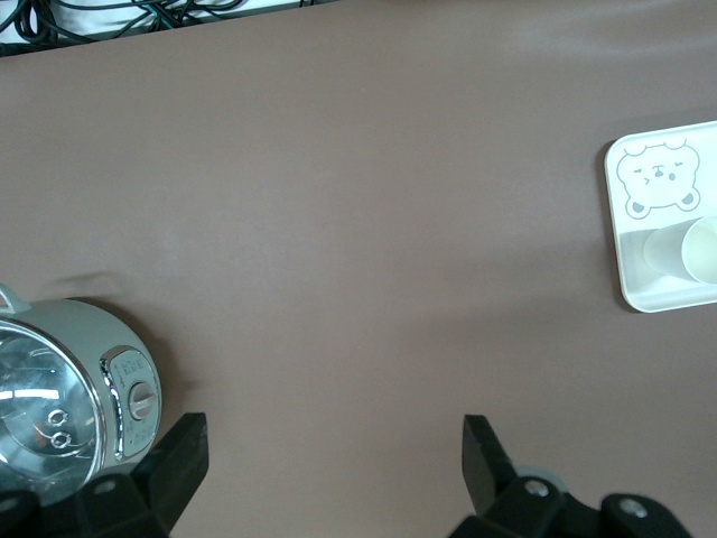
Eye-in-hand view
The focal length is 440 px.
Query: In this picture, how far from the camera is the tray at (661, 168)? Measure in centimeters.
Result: It's about 53.5 centimeters away.
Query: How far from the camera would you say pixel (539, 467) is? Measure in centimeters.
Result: Looks like 55.6 centimeters.
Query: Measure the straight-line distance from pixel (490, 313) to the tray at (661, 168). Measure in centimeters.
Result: It's about 27.8 centimeters.
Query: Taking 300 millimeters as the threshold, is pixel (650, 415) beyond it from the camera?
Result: yes
